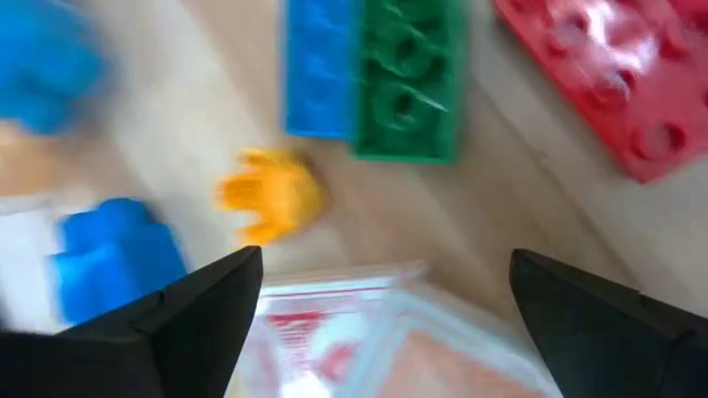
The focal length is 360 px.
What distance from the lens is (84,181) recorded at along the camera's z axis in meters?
0.225

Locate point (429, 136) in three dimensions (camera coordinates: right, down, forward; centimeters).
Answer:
(2.2, -1.9, 10.5)

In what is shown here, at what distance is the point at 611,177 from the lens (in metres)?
0.102

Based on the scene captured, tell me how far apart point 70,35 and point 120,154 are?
62 millimetres

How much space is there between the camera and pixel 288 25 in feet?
0.417

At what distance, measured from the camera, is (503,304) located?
0.121m

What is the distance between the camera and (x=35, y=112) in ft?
0.605

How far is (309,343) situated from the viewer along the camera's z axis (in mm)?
136

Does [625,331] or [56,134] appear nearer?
[625,331]

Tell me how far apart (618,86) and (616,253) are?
0.049 meters

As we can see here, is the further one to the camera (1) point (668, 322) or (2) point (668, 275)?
(2) point (668, 275)

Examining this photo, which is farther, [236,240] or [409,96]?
[236,240]

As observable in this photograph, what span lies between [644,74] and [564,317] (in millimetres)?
58

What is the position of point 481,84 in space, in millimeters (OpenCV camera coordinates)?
(40, -37, 114)

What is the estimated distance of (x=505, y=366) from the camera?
0.089 meters

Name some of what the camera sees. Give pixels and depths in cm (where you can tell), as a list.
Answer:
- green block (406, 76): 10.3 cm
- clear-edged pink-white card (386, 338)

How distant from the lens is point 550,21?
0.286ft

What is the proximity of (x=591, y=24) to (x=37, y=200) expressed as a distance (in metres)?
0.335
